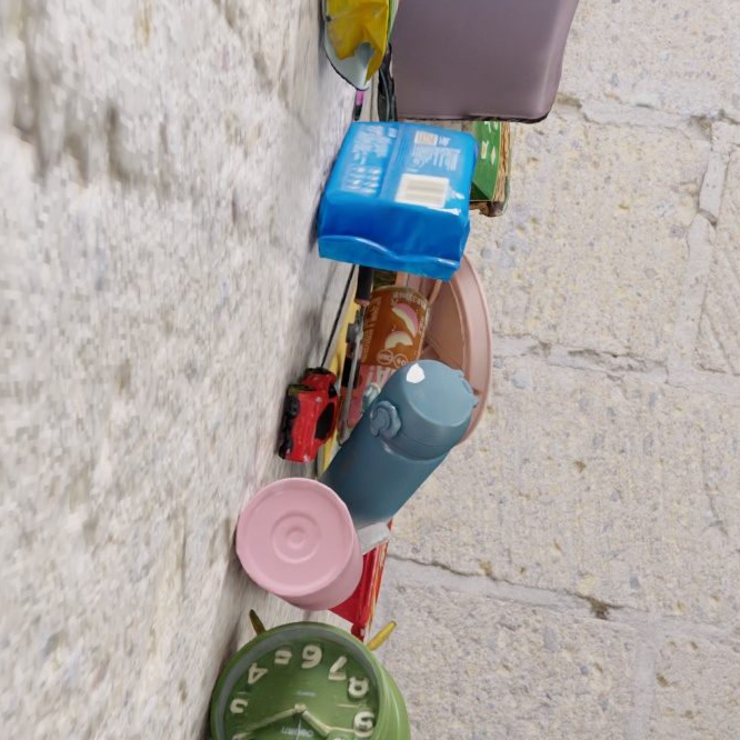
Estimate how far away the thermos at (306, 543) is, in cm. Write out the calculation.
Edge pixels: (302, 477), (302, 609)
Physical size across the view ≈ 8.4 cm
Apparent size = 609 - 477 = 132 px
Focal length ≈ 1020 px
Distance from the camera = focal length * physical size / apparent size = 1020 * 8.4 / 132 = 64.9 cm
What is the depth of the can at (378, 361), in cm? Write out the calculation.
Edge pixels: (398, 272), (353, 426)
Physical size across the view ≈ 14.0 cm
Apparent size = sqrt((398 - 353)^2 + (426 - 272)^2) = 160 px
Distance from the camera = focal length * physical size / apparent size = 1020 * 14.0 / 160 = 89.2 cm
